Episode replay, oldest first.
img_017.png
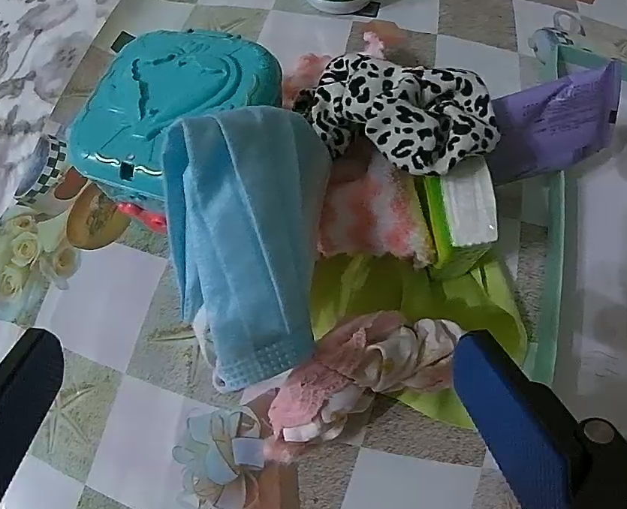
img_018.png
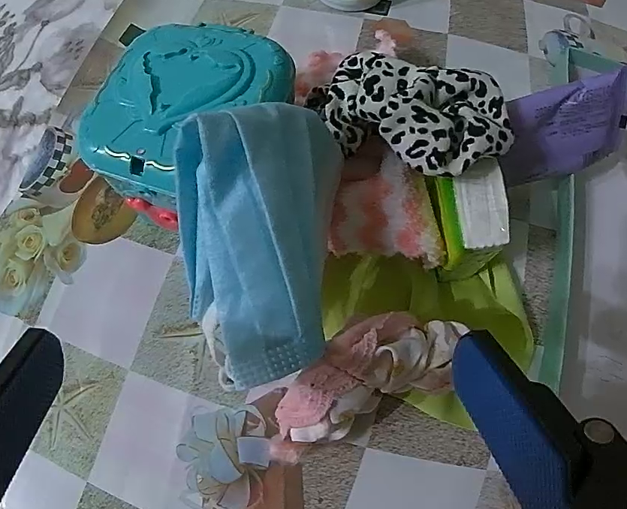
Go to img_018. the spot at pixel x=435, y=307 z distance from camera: 215 mm
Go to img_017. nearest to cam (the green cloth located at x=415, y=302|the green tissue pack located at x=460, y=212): the green tissue pack
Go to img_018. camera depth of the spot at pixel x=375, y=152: 192 mm
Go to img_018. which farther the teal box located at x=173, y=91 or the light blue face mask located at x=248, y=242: the teal box
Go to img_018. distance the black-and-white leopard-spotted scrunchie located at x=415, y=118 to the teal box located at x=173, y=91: 94 mm
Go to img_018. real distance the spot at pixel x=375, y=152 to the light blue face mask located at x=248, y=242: 80 mm
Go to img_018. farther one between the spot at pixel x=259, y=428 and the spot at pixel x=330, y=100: the spot at pixel x=259, y=428
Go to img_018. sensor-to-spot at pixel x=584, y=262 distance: 228 mm
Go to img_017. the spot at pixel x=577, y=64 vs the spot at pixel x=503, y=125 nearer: the spot at pixel x=503, y=125
